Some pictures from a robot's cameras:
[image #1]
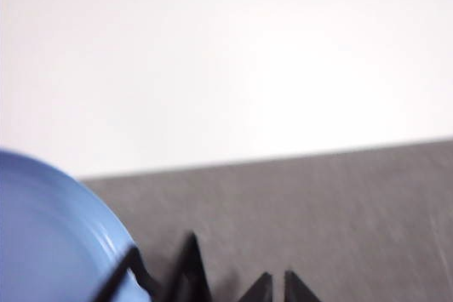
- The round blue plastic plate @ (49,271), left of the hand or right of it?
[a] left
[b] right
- [a] left
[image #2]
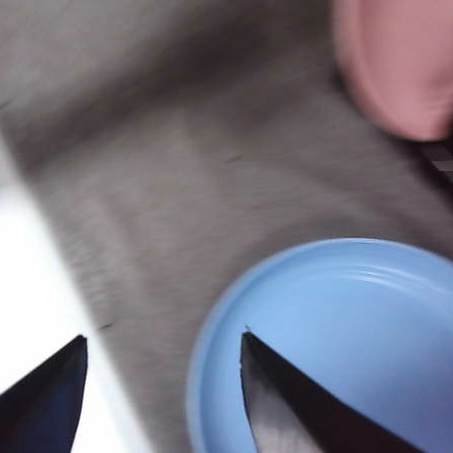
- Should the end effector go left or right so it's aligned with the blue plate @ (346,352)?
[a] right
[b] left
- [a] right
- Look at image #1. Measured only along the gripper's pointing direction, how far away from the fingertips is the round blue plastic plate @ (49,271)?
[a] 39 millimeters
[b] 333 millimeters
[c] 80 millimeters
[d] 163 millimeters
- [d] 163 millimeters
